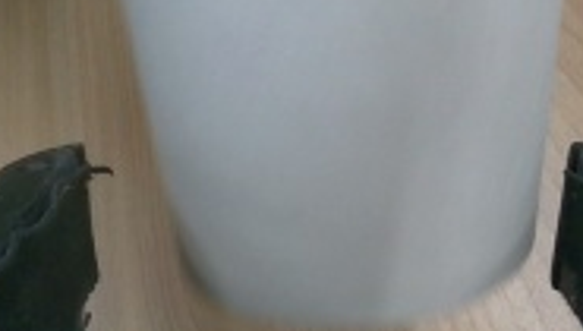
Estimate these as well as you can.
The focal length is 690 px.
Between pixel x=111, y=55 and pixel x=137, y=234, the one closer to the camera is pixel x=137, y=234.
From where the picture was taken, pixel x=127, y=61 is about 0.245 metres away.
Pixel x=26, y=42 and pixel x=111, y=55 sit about 0.039 metres from each other.
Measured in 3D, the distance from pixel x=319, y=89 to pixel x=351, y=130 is 0.008 metres.
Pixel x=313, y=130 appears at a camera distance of 0.101 metres.
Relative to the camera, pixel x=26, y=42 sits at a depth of 0.259 metres.
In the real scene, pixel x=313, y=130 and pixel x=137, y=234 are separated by 0.118 metres, point to point.
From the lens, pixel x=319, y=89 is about 0.098 metres away.
